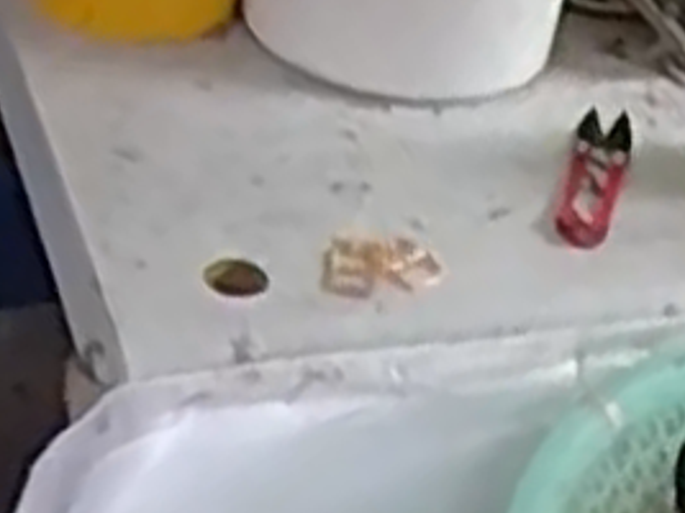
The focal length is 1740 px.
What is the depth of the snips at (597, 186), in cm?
65.3
